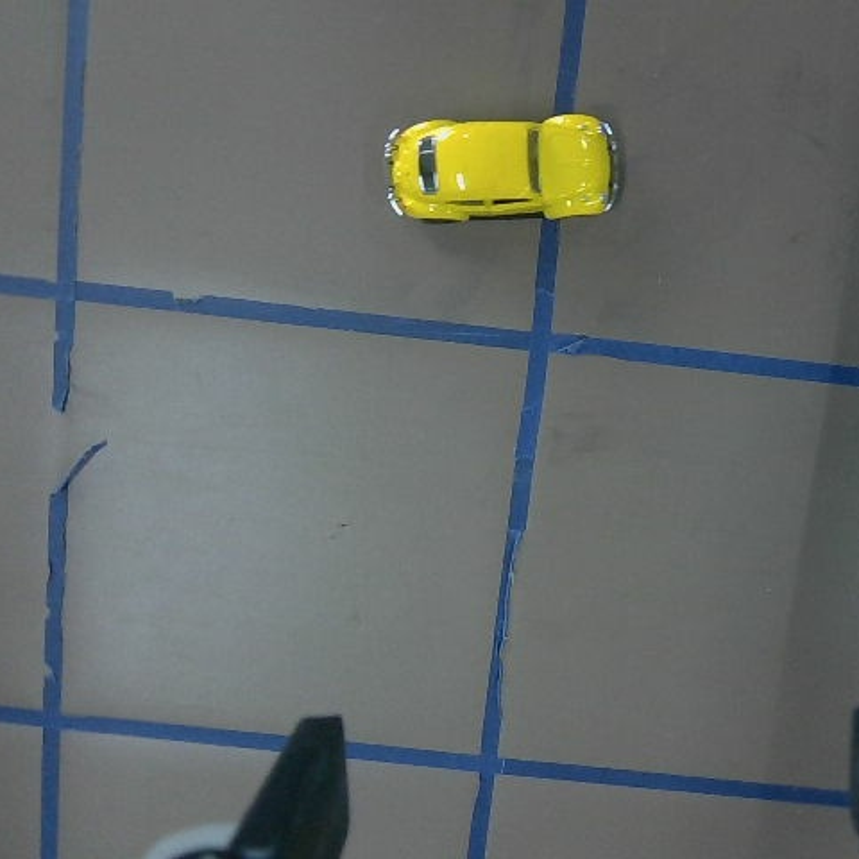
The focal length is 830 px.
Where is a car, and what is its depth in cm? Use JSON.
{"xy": [553, 169], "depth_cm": 38.7}
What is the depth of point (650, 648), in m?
0.460
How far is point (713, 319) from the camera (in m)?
0.432
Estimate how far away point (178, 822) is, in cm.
47.4
